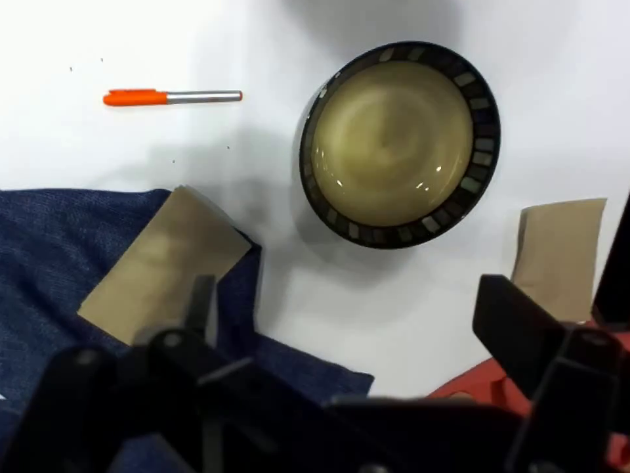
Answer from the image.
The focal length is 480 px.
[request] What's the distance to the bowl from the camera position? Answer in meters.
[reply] Around 0.513 m.
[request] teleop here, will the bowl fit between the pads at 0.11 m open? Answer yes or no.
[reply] No.
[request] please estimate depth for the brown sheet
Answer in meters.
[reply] 0.513 m from the camera.
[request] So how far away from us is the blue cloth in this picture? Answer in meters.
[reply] I'd estimate 0.506 m.
